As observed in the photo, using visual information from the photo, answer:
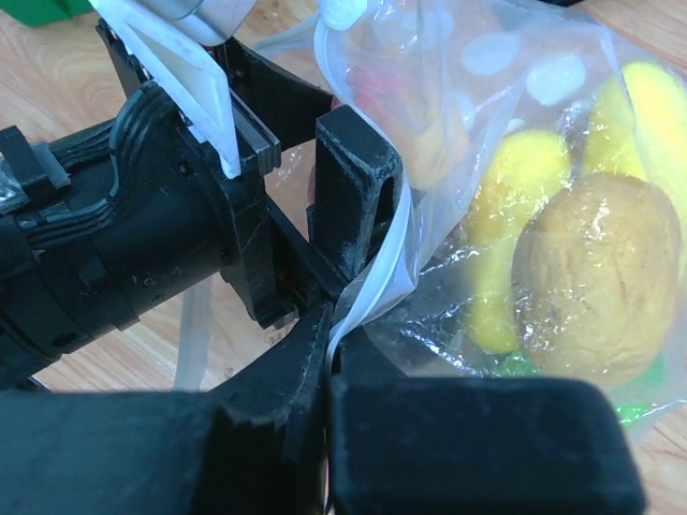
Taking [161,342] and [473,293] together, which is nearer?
[473,293]

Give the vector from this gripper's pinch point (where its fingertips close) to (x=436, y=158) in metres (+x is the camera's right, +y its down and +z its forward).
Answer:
(0.040, -0.057, 0.036)

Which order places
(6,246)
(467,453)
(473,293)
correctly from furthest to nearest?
(473,293) > (6,246) > (467,453)

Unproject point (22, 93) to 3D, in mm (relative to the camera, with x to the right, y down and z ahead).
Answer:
(-211, -108, 303)

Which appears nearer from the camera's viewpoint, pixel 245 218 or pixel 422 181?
pixel 245 218

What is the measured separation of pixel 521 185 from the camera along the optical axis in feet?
0.609

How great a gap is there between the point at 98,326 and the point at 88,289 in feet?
0.043

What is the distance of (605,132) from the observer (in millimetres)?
184

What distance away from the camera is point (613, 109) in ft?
0.605

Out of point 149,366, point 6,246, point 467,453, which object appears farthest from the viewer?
point 149,366

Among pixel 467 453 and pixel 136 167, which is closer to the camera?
pixel 467 453

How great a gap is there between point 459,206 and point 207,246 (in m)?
0.099

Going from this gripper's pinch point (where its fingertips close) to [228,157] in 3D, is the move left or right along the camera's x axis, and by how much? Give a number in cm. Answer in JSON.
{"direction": "left", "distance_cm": 2.4}

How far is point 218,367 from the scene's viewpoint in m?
0.276

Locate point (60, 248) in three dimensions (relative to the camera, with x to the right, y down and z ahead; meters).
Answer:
(-0.072, -0.002, 0.118)

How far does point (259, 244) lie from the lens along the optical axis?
0.134 meters

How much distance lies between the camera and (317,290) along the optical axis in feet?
0.483

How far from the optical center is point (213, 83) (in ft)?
0.321

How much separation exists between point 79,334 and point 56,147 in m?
0.052

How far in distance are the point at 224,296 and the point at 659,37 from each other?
1.039 feet

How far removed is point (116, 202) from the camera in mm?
121

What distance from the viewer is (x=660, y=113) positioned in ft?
0.616

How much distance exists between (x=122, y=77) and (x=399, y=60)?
104 millimetres

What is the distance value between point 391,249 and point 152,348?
215 mm

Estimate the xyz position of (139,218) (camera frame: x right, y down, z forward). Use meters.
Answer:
(-0.055, -0.011, 0.125)

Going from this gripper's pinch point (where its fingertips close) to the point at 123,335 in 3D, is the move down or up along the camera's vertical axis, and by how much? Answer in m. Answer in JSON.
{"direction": "down", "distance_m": 0.030}

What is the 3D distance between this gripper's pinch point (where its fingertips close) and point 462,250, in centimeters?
6.4
